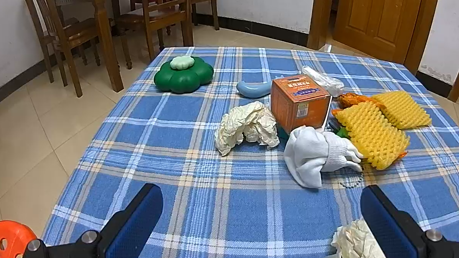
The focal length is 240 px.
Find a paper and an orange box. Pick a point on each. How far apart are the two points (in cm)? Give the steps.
Paper: pixel (251, 121), depth: about 24.5 cm
Orange box: pixel (299, 102), depth: about 22.4 cm
Difference in the image plane: about 5.0 cm
Depth difference = 24.5 - 22.4 = 2.1 cm
Distance = sqrt(difference in the image plane^2 + depth difference^2) = sqrt(5.0^2 + 2.1^2) = 5.4 cm
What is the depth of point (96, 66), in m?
1.648
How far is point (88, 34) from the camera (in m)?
1.191
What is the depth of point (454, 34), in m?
1.262
